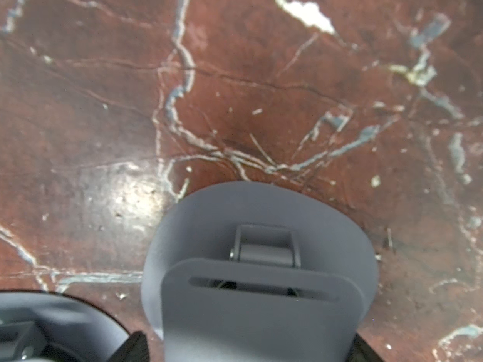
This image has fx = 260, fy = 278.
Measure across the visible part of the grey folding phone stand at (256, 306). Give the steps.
Real span ≈ 7.7 cm
Opposite edges: (143, 306), (368, 306)
Span in the image = 368 - 143 = 225 px
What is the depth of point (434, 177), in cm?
7.8
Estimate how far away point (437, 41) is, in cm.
6.5
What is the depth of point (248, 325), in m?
0.08
